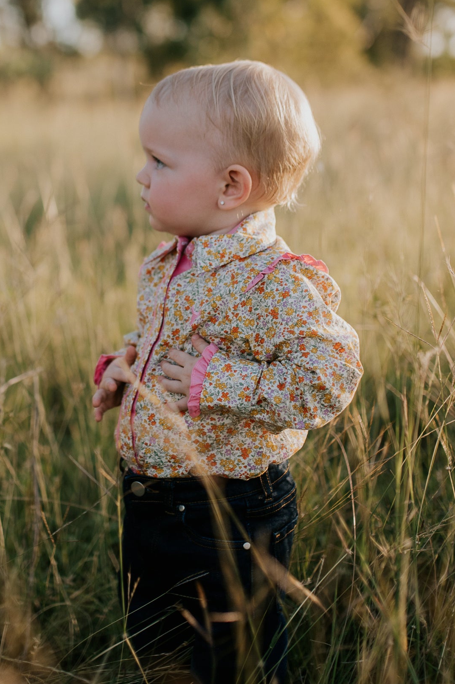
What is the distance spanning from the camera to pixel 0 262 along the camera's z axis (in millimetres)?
3158

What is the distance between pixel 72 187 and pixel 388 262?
4.18m

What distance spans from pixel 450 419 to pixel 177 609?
84 cm

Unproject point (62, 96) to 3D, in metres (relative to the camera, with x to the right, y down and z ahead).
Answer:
(-4.15, -6.15, 16.44)

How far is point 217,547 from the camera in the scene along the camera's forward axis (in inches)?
49.7

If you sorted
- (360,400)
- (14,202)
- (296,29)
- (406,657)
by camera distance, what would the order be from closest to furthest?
(406,657), (360,400), (14,202), (296,29)

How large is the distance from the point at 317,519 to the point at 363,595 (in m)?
0.28

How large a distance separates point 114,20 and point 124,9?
24.2 inches

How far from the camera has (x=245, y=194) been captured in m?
1.32

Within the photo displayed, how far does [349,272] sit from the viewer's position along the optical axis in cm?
258

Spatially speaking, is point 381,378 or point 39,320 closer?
point 381,378

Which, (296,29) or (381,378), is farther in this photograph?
(296,29)

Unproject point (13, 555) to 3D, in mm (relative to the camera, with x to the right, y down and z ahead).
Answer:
(-587, 586, 1701)

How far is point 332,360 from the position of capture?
3.71 feet

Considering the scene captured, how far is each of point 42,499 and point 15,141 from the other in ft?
24.7

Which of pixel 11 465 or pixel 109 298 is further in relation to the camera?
pixel 109 298

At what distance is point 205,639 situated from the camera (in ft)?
4.24

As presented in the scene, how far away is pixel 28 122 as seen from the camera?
9783 mm

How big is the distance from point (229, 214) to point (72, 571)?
40.9 inches

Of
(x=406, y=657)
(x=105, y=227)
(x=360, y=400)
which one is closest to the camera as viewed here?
(x=406, y=657)

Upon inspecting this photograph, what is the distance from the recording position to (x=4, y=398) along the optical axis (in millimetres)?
2186

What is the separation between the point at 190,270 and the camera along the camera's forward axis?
4.42ft

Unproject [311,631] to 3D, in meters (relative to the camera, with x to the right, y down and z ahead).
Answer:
(0.20, 0.67, 1.41)
